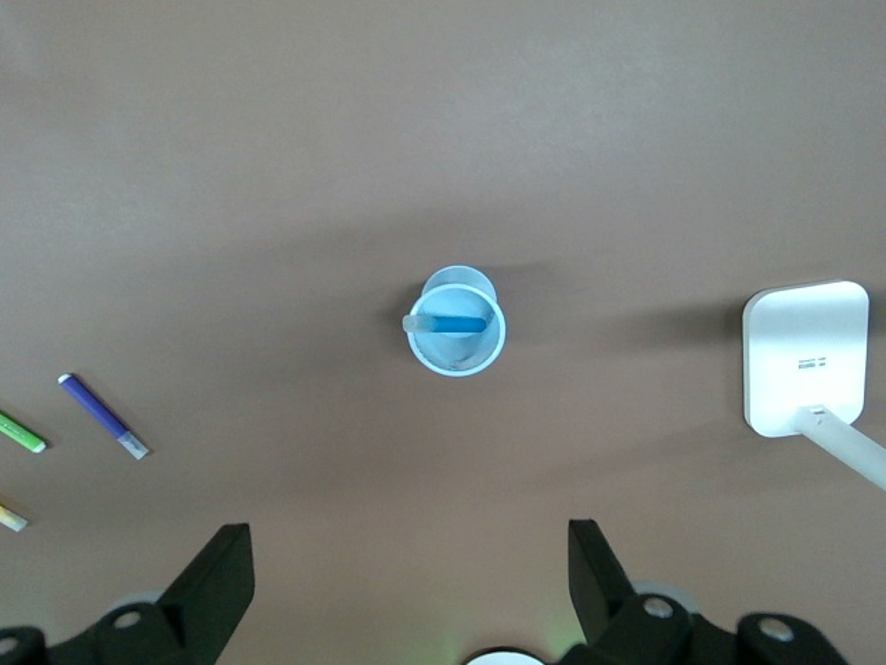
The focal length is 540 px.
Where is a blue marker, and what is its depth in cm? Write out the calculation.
Location: (78, 391)
Opposite edges: (63, 376), (143, 456)
Span in pixels = √((143 - 63)² + (456 - 376)²) = 113 px
Real span ≈ 13.2 cm
Depth = focal length · real span / span in pixels = 540 · 13.2 / 113 = 63.1 cm
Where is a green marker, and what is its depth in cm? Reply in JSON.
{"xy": [10, 428], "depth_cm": 65.2}
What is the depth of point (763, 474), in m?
0.62
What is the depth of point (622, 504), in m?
0.65
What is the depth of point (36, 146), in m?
0.56
